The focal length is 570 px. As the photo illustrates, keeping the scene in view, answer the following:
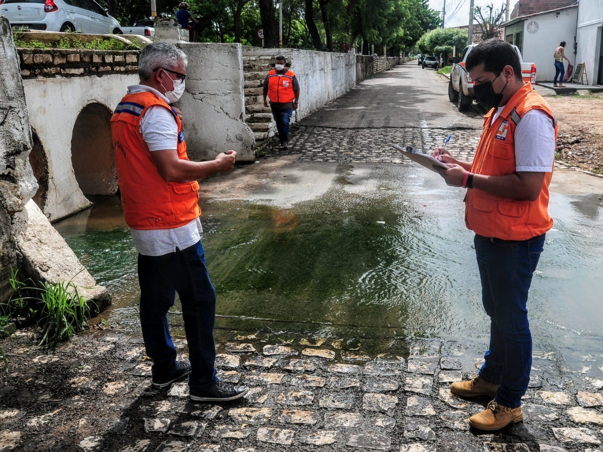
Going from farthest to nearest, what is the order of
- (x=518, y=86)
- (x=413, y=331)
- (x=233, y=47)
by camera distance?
(x=233, y=47) → (x=413, y=331) → (x=518, y=86)

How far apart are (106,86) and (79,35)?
1.45m

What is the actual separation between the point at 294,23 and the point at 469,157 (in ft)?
138

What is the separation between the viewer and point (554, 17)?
25.8 metres

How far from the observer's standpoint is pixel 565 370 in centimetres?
346

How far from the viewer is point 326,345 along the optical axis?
3824mm

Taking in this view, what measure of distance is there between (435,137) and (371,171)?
3.29 meters

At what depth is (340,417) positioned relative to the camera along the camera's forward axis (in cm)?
302

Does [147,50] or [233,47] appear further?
[233,47]

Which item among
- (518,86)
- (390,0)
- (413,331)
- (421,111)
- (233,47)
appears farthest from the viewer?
(390,0)

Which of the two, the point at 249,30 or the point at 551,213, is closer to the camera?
the point at 551,213

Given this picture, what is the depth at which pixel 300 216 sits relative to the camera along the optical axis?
6973 millimetres

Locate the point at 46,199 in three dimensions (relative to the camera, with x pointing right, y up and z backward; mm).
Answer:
(-3071, 321, -6838)

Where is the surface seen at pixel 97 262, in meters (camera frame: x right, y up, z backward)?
(-1.96, -0.35, -5.44)

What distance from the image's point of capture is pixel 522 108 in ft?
8.60

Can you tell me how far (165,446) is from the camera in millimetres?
2820

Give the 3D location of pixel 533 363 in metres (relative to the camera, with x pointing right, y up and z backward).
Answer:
(1.45, -0.86, -3.55)

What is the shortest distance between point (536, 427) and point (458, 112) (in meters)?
14.0

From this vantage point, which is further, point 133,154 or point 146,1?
point 146,1

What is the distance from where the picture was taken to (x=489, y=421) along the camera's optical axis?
286cm

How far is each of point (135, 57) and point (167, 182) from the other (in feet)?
21.6

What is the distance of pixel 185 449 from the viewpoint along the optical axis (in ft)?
9.18

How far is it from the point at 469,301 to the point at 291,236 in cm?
226
